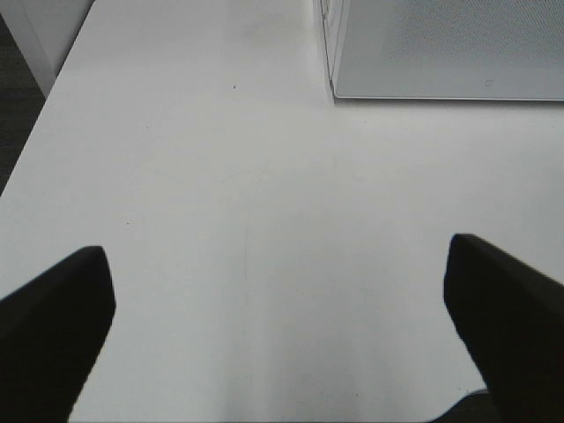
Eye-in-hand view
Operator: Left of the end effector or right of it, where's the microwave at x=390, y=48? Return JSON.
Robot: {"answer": "right"}
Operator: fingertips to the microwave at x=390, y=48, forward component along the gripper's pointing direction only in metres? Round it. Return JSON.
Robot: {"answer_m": 0.39}
